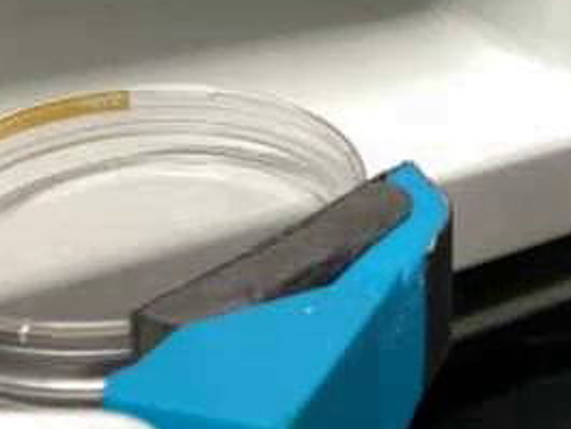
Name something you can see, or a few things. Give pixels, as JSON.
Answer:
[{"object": "petri dish", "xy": [123, 216]}]

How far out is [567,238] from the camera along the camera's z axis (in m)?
0.298

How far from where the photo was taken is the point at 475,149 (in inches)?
10.19

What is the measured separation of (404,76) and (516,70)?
0.116 ft

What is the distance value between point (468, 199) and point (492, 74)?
2.27 inches

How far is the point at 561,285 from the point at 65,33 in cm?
19.3

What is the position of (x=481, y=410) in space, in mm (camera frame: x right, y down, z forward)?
(56, 56, 282)

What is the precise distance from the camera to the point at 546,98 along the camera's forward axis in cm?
27.8

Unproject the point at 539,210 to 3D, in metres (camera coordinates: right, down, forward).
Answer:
(0.072, -0.001, 0.270)

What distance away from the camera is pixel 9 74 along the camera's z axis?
0.323 metres

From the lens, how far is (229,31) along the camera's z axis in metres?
0.344

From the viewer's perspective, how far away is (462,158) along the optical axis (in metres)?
0.255

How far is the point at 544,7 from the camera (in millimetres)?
285

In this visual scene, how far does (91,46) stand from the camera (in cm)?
33.8
